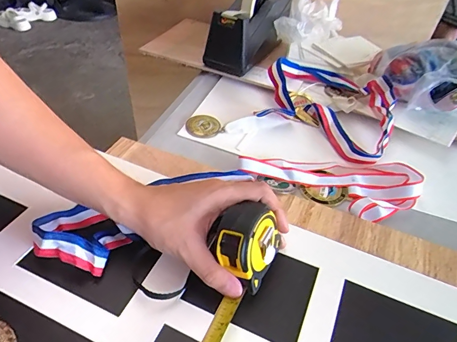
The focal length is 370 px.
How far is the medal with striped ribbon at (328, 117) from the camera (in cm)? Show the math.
Edges: (256, 113), (389, 139)
True span ≈ 20.3 cm
Span in pixels = sqrt((389 - 256)^2 + (139 - 113)^2) = 136 px
Depth = focal length * true span / span in pixels = 370 * 20.3 / 136 = 55.2 cm
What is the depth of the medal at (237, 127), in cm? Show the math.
Edges: (185, 123), (286, 123)
True span ≈ 14.7 cm
Span in pixels = 286 - 185 = 101 px
Depth = focal length * true span / span in pixels = 370 * 14.7 / 101 = 53.9 cm
